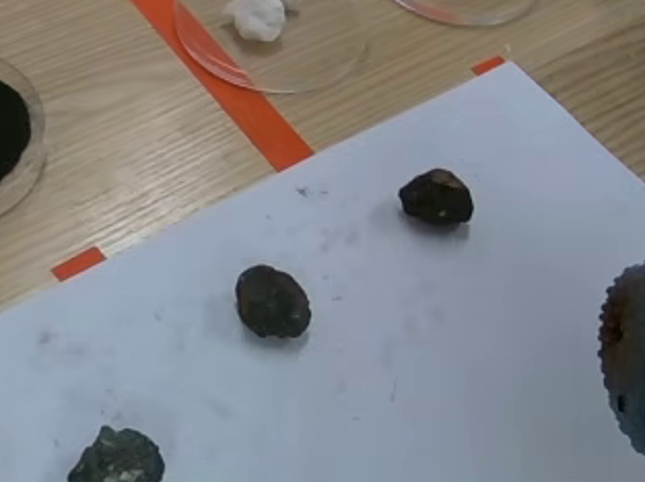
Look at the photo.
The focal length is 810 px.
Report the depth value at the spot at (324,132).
Looks like 36 cm.
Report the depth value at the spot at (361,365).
Looks like 30 cm.
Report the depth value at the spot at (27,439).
Looks like 25 cm.
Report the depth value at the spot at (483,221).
Looks like 35 cm.
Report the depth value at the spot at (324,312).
Looks like 31 cm.
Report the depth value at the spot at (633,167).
Looks like 38 cm.
